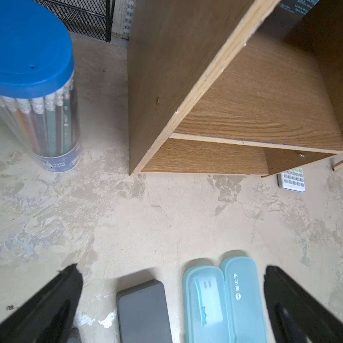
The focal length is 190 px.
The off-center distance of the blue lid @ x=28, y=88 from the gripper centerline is 10 cm left.
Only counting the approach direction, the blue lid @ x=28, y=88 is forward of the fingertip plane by 7 cm.
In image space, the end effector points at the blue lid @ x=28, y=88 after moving up.
